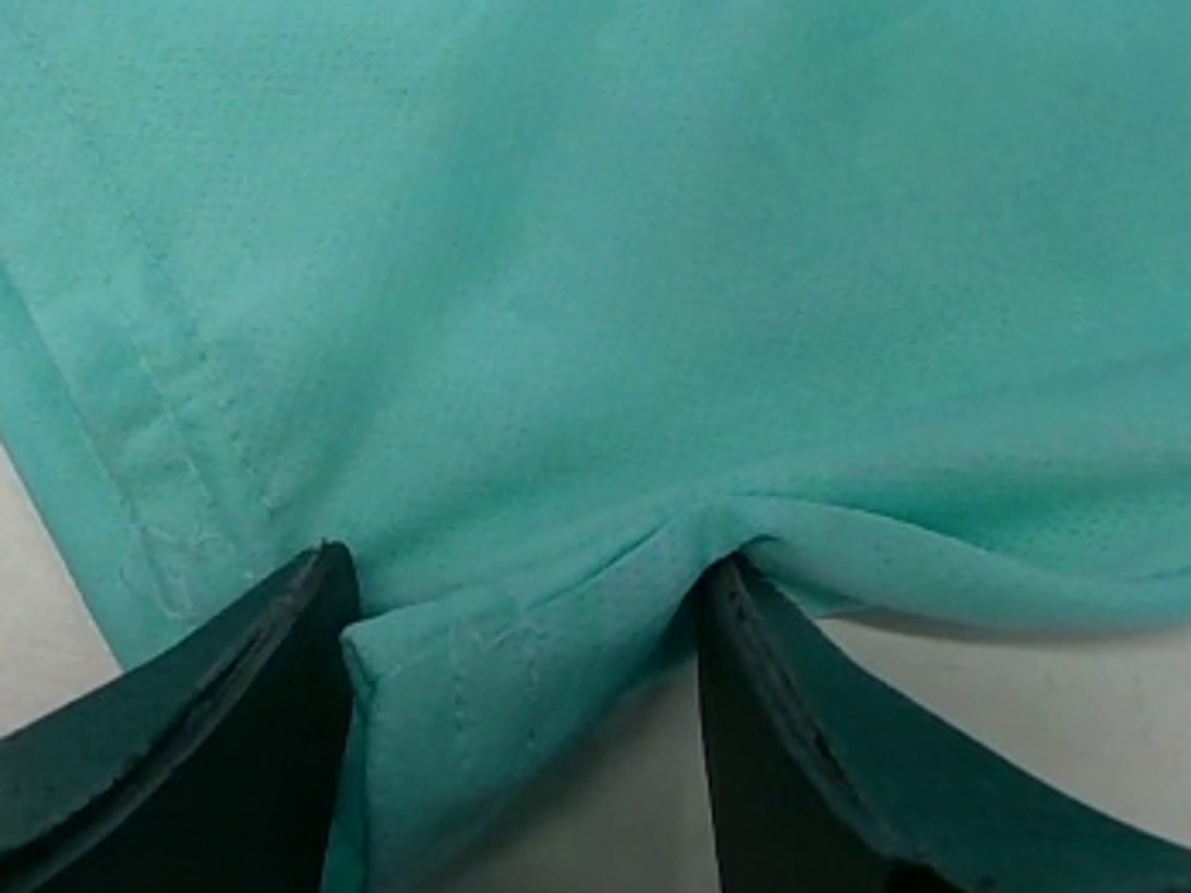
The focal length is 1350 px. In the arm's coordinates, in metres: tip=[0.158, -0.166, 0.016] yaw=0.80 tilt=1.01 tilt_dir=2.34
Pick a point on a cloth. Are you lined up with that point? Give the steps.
Cloth: pixel (953, 83)
Where the gripper would land if lowered vertically: (522, 543)
Error right in the image ≈ 0.048 m
Error up in the image ≈ 0.054 m
Image right, in the arm's axes = (cos(yaw), sin(yaw)) = (cos(0.80), sin(0.80)) = (0.697, 0.717)
Image up, in the arm's axes = (-sin(yaw), cos(yaw)) = (-0.717, 0.697)
Move = error right × image right + error up × image up = 0.048 × (0.697, 0.717) + 0.054 × (-0.717, 0.697) = (-0.005, 0.072) m
Target = tip + move = (0.158, -0.166) + (-0.005, 0.072) = (0.153, -0.094) m
Length of the move = √((-0.005)² + 0.072²) = 0.072 m
Lined up (within 0.02 m)? 0.072 ≥ 0.02, so no
